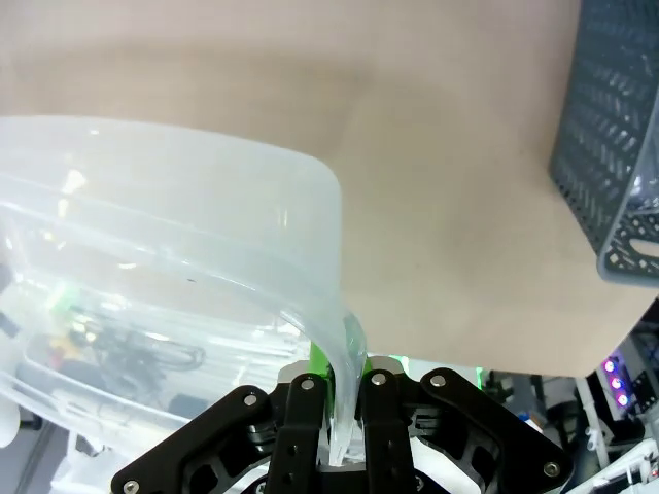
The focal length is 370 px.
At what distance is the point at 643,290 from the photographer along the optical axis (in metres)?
0.36

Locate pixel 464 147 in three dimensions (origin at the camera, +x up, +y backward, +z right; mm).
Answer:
(89, -290, 112)

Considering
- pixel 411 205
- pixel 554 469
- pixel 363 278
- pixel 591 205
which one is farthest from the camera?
pixel 363 278

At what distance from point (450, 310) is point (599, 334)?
9.47 inches

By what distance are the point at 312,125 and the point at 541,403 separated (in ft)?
5.92

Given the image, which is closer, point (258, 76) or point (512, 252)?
point (258, 76)

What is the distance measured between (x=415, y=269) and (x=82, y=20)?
1.339 ft

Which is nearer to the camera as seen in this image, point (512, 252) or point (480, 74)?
point (480, 74)

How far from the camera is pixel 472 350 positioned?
0.44 m

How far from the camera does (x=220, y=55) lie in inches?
10.25

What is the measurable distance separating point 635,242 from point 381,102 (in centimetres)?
24.9

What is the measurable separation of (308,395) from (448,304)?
0.32 m

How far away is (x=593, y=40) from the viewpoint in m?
0.20

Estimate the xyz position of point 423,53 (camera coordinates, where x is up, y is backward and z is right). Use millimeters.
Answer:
(152, -248, 71)

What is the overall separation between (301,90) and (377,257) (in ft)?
0.58

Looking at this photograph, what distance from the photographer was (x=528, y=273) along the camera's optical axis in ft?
1.19

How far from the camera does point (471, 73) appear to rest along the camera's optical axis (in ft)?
0.83

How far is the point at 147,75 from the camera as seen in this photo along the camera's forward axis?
10.69 inches

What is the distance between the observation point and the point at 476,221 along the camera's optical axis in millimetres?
332

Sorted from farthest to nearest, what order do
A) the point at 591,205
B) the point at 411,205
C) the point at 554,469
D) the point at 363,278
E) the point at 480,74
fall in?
the point at 363,278, the point at 411,205, the point at 480,74, the point at 591,205, the point at 554,469

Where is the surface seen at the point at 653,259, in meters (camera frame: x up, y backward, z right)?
(-0.004, -0.221, 0.262)

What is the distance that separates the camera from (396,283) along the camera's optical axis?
38.6 centimetres

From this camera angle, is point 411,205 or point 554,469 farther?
point 411,205
